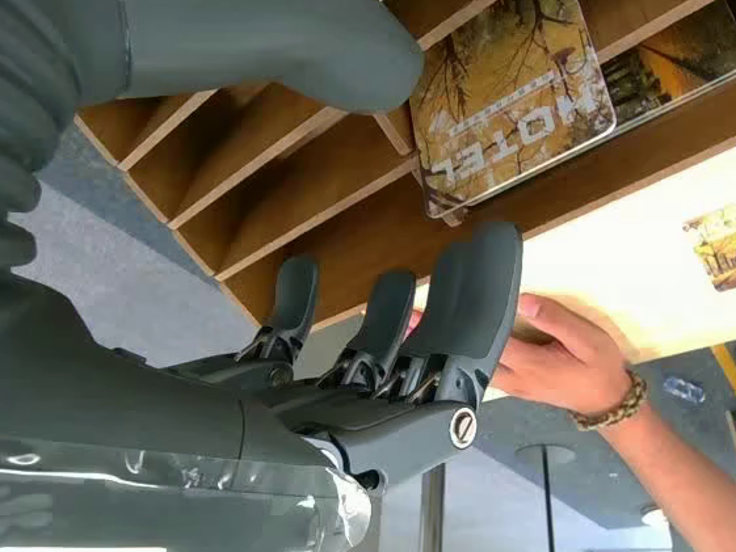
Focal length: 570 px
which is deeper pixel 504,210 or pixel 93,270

It's pixel 93,270.

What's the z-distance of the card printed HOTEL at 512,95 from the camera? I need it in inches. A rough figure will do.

Close to 6 in.

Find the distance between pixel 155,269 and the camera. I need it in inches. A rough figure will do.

Looks like 59 in.

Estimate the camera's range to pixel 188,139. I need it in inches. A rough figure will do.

Around 9 in.

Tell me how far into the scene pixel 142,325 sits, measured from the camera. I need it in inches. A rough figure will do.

Approximately 64 in.

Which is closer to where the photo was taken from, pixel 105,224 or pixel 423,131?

Closer: pixel 423,131

